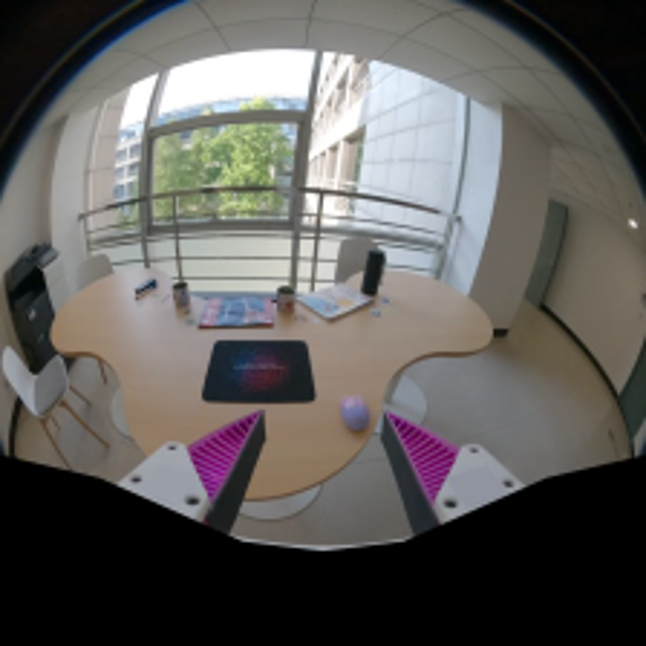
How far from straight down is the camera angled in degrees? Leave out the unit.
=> 57
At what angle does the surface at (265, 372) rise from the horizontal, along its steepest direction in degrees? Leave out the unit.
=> 1
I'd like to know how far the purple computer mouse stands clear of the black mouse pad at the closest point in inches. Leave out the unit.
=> 3
